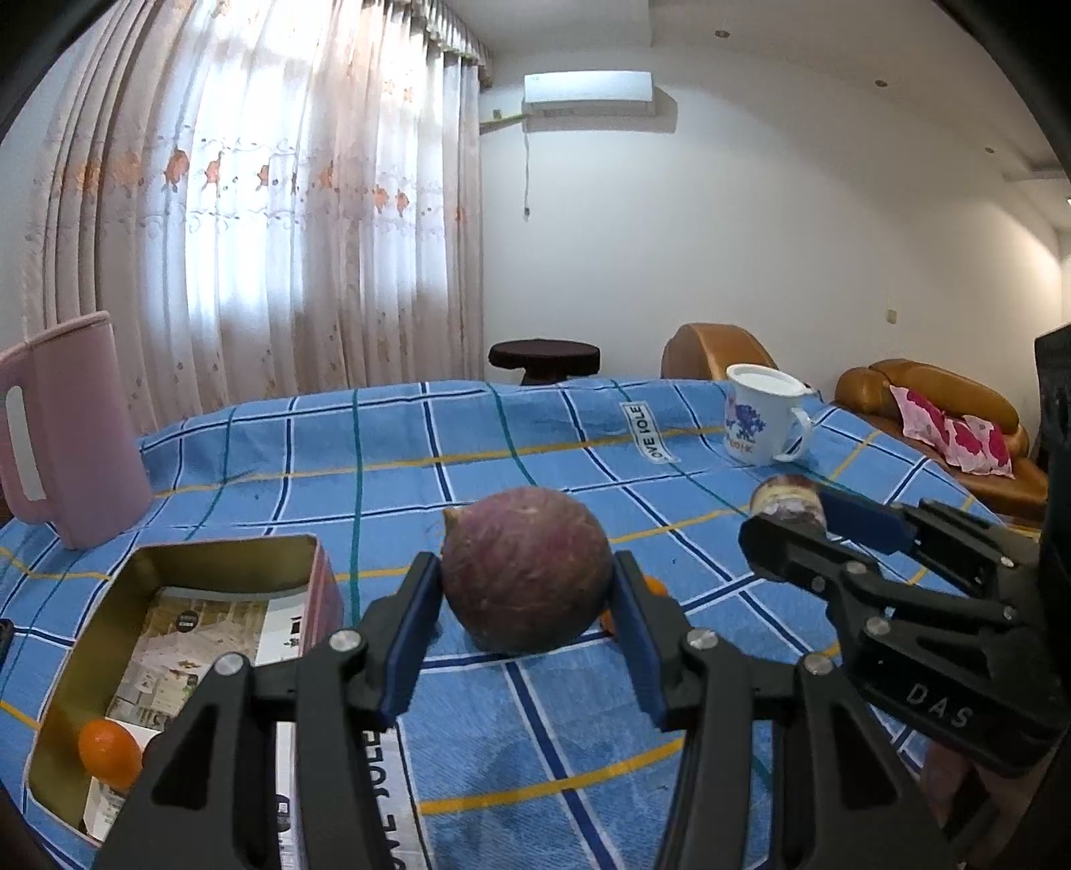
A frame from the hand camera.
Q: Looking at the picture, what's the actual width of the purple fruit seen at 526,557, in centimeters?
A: The purple fruit seen at 526,557 has a width of 4.5 cm.
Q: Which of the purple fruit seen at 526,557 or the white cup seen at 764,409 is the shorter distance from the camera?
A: In the comparison between the purple fruit seen at 526,557 and the white cup seen at 764,409, the closer to the camera is the purple fruit.
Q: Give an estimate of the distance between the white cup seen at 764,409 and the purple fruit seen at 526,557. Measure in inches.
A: A string stretched from the white cup seen at 764,409 to the purple fruit seen at 526,557 would measure 15.4 in.
